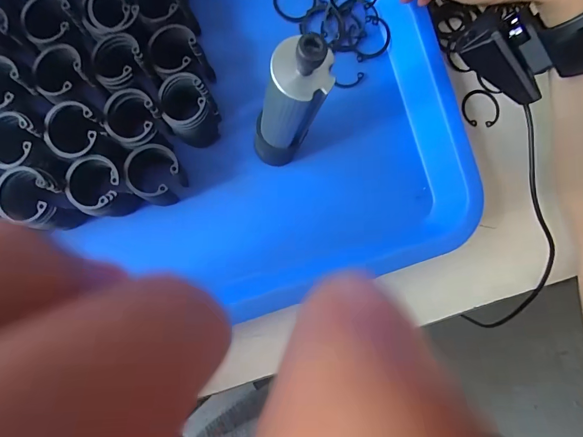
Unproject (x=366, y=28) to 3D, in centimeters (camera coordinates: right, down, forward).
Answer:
(6.4, -16.4, 28.7)

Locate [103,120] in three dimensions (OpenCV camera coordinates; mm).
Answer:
(-128, -67, 228)

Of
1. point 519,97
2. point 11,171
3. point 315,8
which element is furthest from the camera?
point 315,8

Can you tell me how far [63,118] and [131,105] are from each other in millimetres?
43

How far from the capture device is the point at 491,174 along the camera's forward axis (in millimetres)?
299

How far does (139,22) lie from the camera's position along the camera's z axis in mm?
234

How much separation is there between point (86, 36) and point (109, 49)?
0.071ft

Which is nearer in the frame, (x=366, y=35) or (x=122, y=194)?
(x=122, y=194)

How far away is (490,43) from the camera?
0.220 meters

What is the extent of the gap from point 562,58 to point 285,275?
23.1 centimetres

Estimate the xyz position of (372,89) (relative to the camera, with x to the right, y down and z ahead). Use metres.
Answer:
(0.070, -0.111, 0.288)

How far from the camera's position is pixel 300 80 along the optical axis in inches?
6.05

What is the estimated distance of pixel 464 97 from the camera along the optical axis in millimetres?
303

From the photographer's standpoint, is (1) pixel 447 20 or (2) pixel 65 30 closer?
(2) pixel 65 30

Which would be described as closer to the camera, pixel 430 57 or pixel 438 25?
pixel 430 57

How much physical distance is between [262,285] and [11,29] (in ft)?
0.799

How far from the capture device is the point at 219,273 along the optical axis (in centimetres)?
25.8

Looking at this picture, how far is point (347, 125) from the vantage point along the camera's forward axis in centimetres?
28.7

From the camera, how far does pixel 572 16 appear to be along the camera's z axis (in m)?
0.180

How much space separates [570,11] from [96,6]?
11.42 inches

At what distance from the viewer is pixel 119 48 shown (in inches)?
9.17

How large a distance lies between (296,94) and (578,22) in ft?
0.534

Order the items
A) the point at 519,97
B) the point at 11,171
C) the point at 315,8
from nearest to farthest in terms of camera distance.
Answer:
the point at 11,171 < the point at 519,97 < the point at 315,8
